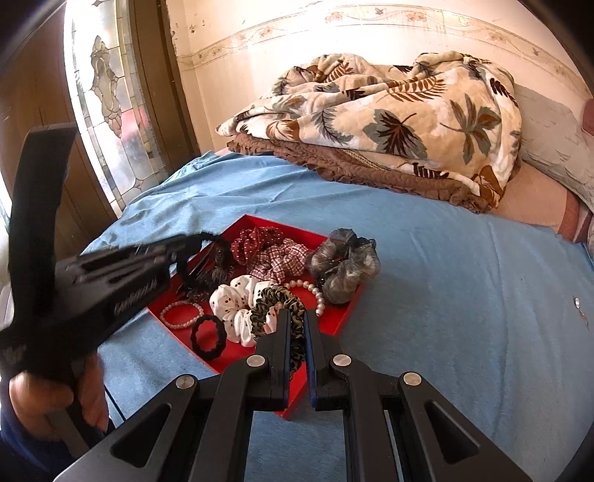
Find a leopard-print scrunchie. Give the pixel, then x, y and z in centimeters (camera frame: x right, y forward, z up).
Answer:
[277, 299], at (-0.9, 13.4, -2.5)

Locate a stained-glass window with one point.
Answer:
(108, 108)

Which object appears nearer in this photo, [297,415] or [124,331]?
[297,415]

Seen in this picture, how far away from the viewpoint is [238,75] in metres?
0.795

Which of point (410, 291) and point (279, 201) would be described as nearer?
point (410, 291)

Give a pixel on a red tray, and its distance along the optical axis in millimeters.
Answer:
(349, 310), 247 millimeters

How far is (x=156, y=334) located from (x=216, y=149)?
3.935 ft

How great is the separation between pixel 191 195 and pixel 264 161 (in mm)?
226

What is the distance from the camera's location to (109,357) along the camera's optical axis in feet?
0.712

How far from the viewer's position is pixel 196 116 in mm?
1000

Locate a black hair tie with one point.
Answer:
[209,336]

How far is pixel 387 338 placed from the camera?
0.784 ft

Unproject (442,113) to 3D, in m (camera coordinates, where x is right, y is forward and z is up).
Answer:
(0.307, 0.324, 0.294)

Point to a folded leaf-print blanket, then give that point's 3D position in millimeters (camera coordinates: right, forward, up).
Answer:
(390, 122), at (204, 387, 281)

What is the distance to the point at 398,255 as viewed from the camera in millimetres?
333

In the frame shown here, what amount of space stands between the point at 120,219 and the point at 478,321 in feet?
2.909

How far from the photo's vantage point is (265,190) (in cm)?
52.6

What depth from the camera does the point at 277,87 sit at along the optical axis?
659 mm

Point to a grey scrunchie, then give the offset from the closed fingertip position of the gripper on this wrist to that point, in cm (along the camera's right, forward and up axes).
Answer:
(343, 263), offset (5.5, 12.0, 2.8)

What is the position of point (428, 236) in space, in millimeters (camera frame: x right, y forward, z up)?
(242, 354, 35)

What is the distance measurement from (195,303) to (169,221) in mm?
281

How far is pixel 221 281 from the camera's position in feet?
0.972

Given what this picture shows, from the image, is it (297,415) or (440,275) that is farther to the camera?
(440,275)
